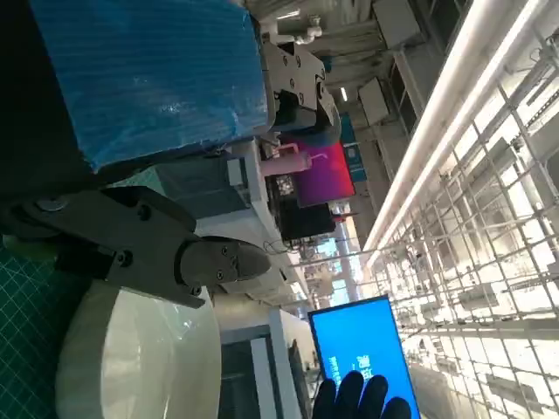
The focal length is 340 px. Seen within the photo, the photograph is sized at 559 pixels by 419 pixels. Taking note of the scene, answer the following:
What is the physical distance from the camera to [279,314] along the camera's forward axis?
4.577 ft

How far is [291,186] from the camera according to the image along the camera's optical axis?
95.07 inches

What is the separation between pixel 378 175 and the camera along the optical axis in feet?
17.86

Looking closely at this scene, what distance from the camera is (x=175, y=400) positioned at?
0.39 meters

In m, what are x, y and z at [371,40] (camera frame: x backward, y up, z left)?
(-4.876, 2.454, -1.337)

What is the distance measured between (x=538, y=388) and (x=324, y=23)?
491.7 centimetres

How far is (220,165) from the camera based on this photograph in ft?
6.71

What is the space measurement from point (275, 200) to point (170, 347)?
1.90 metres

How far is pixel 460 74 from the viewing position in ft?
10.26

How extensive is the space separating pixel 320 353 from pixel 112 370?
4.034ft

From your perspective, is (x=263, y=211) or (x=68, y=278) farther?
(x=263, y=211)

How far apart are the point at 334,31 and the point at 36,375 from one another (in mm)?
5218

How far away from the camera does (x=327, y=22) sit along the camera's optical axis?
454.6cm

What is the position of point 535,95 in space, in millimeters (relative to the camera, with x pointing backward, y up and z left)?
(-2751, 943, -2089)

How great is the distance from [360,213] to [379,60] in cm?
239.1

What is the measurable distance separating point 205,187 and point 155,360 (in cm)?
169.0

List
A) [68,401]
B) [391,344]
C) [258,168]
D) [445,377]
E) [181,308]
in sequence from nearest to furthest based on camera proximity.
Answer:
[68,401]
[181,308]
[391,344]
[258,168]
[445,377]

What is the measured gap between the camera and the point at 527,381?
11.924 feet

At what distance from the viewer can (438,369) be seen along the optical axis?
5.19 meters

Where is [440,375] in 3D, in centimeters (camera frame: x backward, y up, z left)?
(-514.8, -249.2, -246.1)

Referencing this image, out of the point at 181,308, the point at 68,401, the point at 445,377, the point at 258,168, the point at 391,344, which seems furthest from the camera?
the point at 445,377

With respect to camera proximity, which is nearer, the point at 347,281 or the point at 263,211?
the point at 263,211

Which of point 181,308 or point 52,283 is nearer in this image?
point 52,283
